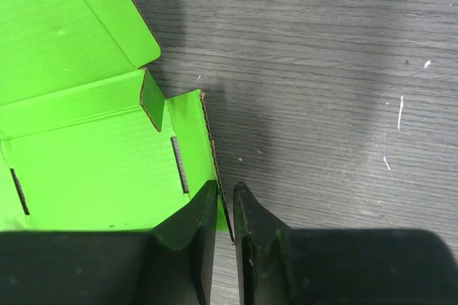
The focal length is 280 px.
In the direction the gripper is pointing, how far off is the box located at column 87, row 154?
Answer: 3.0cm.
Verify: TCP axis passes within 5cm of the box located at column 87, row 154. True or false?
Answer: False.
